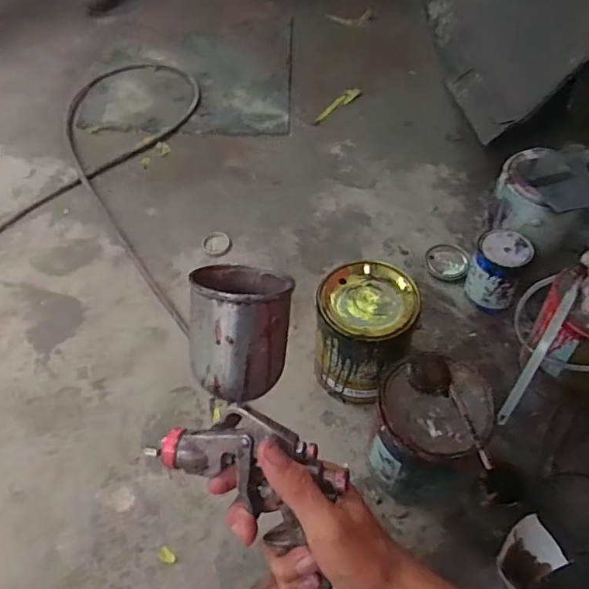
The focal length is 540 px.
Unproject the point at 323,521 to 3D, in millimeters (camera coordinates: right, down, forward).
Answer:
(18, 143, 338)

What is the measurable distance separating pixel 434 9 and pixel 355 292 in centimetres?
152.4

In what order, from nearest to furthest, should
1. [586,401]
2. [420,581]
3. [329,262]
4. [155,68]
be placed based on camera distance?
[420,581]
[586,401]
[329,262]
[155,68]

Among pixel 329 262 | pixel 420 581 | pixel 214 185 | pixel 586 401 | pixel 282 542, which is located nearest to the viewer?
pixel 420 581

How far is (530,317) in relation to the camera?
1034 millimetres

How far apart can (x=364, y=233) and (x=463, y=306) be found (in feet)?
0.931

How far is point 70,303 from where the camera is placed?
1.100 meters

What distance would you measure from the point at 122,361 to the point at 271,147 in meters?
0.703

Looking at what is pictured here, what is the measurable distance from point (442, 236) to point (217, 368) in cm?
91.6

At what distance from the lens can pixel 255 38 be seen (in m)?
1.740

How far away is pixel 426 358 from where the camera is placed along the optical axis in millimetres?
780

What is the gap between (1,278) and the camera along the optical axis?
1.130m

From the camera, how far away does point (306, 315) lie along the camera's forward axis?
1101 mm

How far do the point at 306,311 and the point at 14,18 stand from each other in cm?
153.9

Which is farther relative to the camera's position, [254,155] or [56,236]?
[254,155]

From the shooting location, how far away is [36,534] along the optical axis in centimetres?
83.5

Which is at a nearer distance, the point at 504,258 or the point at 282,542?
the point at 282,542

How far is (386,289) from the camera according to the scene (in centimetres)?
87.6

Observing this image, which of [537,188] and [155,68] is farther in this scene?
[155,68]

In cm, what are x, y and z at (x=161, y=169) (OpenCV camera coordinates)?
(-33.0, -31.0, 136.0)

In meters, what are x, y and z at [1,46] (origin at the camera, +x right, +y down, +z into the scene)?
(-0.933, -0.787, 1.757)

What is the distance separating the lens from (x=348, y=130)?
1.485 meters

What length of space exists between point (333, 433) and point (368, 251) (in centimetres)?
43.7
